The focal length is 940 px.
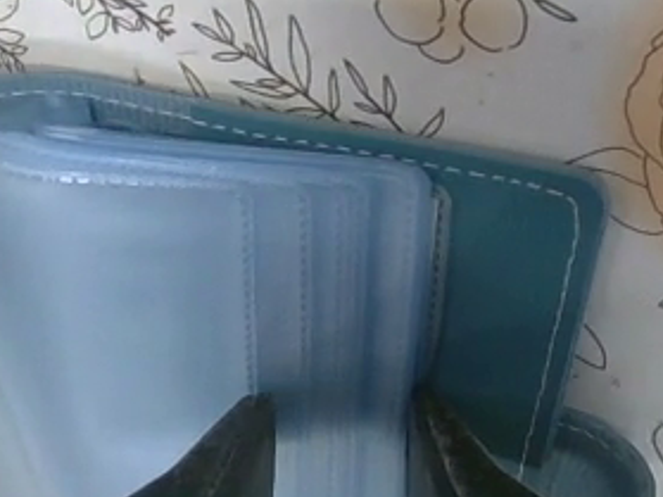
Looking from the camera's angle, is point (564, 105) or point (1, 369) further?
point (1, 369)

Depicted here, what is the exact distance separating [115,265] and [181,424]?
0.105 ft

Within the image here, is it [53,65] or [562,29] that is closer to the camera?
[562,29]

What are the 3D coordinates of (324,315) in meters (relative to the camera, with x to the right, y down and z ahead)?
(-0.001, 0.010, 0.140)

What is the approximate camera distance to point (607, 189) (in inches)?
4.78

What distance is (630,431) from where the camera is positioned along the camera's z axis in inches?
5.59

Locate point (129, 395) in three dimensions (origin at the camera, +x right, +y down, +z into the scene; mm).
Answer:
(-34, 25, 155)

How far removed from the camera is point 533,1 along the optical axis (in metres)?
0.11

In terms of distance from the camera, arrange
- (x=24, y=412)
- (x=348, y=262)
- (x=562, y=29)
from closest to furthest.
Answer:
1. (x=562, y=29)
2. (x=348, y=262)
3. (x=24, y=412)

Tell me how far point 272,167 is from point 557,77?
0.04 metres

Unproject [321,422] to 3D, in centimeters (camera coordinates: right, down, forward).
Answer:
(-0.2, 2.8, 15.0)

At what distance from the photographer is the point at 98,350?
0.15m

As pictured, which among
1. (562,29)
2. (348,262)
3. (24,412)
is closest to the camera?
(562,29)

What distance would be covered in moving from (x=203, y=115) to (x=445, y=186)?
37 millimetres

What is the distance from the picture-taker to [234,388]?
5.92 inches

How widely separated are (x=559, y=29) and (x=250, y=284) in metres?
0.06

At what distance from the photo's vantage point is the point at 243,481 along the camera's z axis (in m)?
0.11

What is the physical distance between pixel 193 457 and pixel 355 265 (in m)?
0.04

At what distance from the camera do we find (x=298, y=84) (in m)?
0.13

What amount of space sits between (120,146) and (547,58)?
6.1cm

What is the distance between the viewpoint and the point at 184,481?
0.10m

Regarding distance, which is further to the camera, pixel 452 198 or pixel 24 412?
pixel 24 412

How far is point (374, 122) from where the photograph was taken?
128 millimetres
